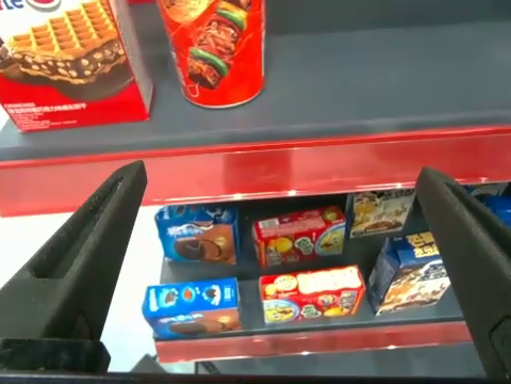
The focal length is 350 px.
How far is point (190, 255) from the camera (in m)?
0.648
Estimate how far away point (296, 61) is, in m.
0.300
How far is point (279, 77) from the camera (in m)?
0.286
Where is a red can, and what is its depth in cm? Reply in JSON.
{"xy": [214, 27], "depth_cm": 22.0}
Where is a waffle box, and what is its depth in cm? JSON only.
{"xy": [55, 52], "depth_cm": 21.2}
